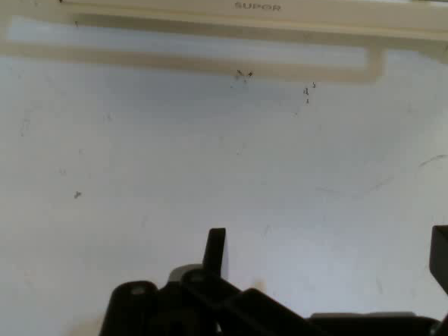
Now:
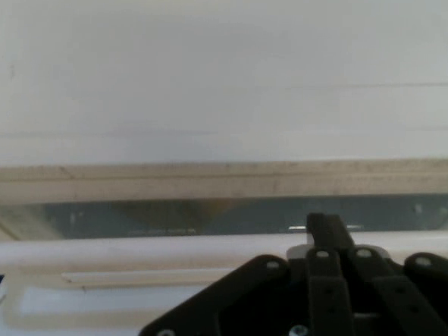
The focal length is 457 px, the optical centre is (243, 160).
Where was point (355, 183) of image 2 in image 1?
out of view
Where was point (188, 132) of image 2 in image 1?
out of view
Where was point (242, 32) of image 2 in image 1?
out of view
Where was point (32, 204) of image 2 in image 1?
out of view
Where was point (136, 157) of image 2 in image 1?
out of view
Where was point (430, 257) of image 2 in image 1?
on the gripper
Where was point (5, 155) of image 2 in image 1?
out of view
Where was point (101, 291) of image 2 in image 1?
[97, 29]
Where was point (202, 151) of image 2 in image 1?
out of view
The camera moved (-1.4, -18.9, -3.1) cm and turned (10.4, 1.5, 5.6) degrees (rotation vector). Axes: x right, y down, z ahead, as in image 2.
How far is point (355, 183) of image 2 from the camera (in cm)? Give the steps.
Match in image 1: out of view, so can't triangulate
Depth by eye ≈ 29.8 cm
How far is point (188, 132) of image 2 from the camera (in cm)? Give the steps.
Match in image 1: out of view, so can't triangulate
Depth by eye ≈ 28.2 cm
